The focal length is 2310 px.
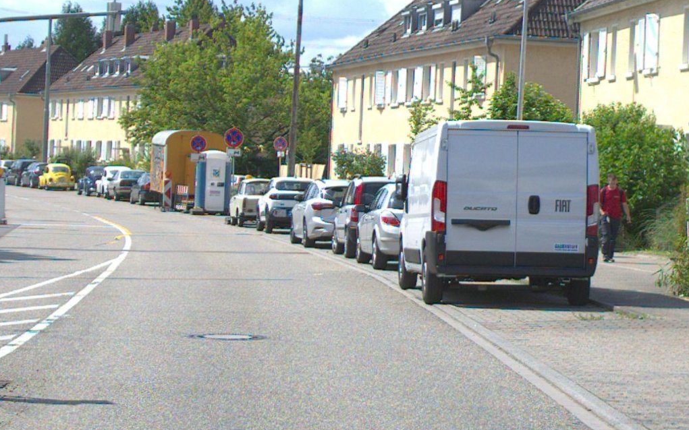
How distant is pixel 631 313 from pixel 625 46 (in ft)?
121

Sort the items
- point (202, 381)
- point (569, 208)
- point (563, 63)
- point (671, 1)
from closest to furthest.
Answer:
point (202, 381)
point (569, 208)
point (671, 1)
point (563, 63)

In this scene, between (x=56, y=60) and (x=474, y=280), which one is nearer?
(x=56, y=60)

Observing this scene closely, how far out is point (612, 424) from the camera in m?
14.7

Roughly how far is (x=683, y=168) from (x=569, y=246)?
23262mm

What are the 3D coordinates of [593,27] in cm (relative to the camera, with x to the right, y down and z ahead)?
(825, -618, 7659)

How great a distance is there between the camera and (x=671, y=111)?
56.8m

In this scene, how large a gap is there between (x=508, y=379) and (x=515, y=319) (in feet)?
25.2

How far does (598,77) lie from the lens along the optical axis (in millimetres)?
76584

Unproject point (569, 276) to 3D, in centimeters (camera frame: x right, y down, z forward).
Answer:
(268, 73, 2754)

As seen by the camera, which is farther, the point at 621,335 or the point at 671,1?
the point at 671,1

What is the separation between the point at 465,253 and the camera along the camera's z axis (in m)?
27.2

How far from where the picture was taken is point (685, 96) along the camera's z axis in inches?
2196

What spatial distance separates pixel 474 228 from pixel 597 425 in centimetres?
1282

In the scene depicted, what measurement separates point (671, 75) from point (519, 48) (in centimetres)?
1968

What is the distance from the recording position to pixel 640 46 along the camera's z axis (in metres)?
61.0

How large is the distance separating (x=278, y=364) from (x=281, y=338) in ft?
10.5

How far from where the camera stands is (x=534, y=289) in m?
28.3

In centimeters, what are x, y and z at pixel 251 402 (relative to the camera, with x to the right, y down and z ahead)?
(-63, 126, 1562)

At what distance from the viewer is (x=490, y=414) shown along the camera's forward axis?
15085 mm

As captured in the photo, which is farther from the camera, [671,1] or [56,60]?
[671,1]

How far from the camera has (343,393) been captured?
53.6 ft

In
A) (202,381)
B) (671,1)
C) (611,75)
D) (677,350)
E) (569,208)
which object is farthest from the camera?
(611,75)
